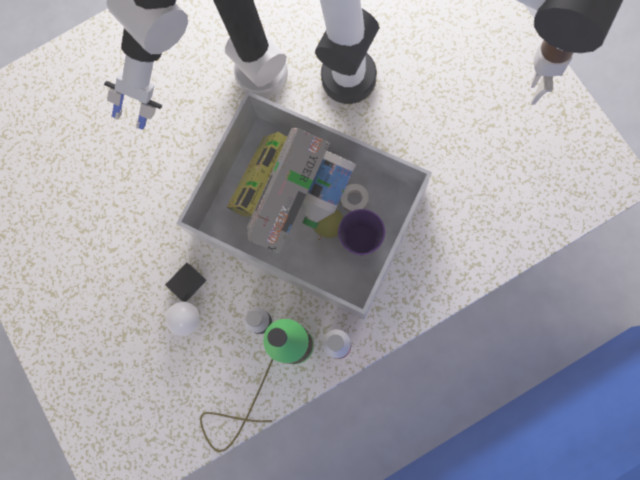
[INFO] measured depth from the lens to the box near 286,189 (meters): 1.15
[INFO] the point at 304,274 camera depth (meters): 1.37
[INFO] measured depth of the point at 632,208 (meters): 1.96
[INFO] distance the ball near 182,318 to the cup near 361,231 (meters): 0.40
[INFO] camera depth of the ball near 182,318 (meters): 1.30
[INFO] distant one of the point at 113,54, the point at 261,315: point at 113,54
